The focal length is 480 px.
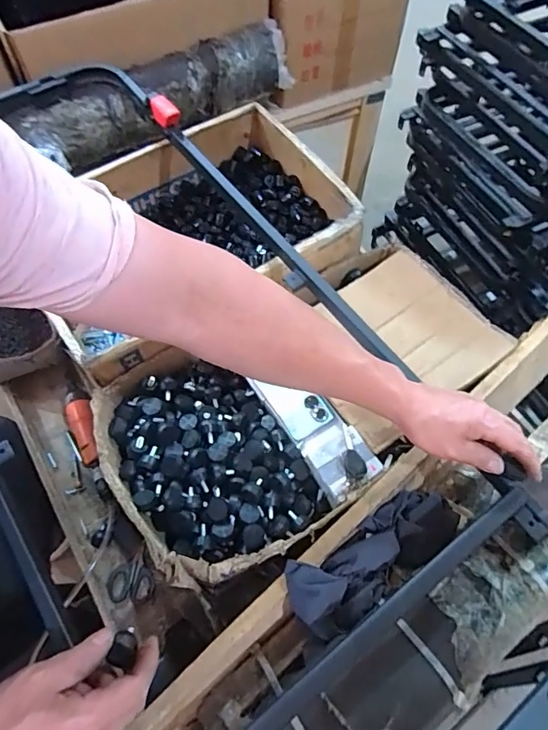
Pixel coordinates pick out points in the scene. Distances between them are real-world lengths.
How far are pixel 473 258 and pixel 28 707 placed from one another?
1.415 m

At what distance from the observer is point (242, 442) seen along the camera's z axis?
0.703m

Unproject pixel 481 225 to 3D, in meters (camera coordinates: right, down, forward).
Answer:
(0.578, -0.388, 1.323)

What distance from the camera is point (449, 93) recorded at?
4.204 ft

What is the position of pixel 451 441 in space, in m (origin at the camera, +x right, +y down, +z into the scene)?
(0.187, 0.080, 0.499)

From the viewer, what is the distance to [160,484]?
2.110 ft

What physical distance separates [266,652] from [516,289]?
112.8 cm

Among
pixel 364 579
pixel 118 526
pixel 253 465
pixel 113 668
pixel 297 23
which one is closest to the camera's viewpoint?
pixel 113 668

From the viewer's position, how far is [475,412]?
497 millimetres

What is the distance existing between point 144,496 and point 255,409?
0.207 metres

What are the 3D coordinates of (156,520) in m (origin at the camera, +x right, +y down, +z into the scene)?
(-0.158, 0.210, 0.648)

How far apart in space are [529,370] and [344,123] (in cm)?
106.1

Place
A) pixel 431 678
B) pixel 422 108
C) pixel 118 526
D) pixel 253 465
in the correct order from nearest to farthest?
pixel 431 678 → pixel 253 465 → pixel 118 526 → pixel 422 108

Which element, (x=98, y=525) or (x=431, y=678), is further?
(x=98, y=525)

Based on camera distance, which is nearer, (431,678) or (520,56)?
(431,678)

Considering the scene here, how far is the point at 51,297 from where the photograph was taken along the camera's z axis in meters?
0.330

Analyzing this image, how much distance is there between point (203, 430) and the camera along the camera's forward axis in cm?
68.7

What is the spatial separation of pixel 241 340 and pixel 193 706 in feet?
1.314

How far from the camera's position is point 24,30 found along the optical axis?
0.880 meters

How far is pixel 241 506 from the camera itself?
2.100 feet

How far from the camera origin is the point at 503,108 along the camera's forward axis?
3.836 feet

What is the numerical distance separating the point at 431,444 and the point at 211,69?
910 millimetres

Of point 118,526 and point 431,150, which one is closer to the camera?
point 118,526
